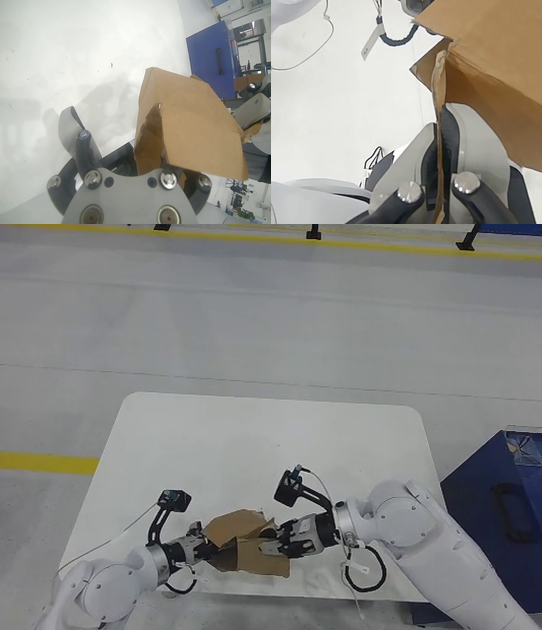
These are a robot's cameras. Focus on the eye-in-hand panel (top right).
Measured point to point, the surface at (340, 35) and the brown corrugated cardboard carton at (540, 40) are 257 centimeters apart.
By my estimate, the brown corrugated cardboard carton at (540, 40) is 12 centimeters from the camera.
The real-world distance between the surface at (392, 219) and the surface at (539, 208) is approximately 28 centimeters.
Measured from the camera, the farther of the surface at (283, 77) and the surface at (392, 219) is the surface at (283, 77).
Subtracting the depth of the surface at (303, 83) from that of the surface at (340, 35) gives -42 centimeters.
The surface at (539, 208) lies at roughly 29 centimeters from the camera.
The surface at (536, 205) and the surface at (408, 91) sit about 132 centimeters from each other.
